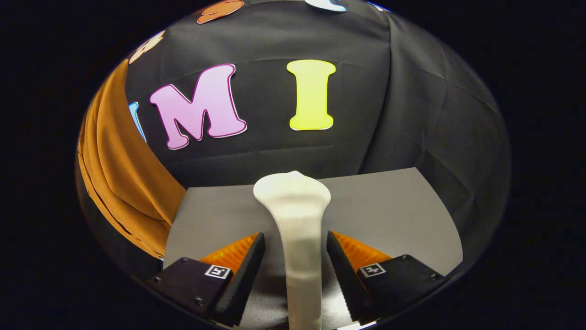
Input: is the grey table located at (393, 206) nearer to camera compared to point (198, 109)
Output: Yes
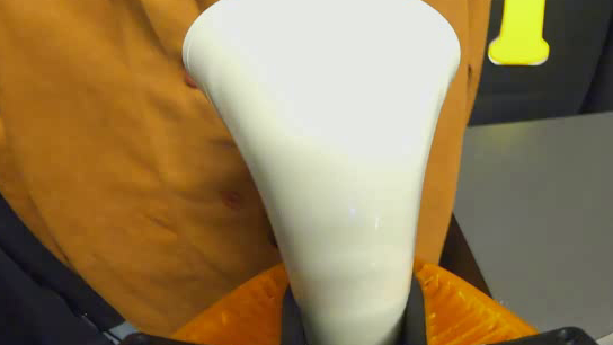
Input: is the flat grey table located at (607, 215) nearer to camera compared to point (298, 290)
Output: No
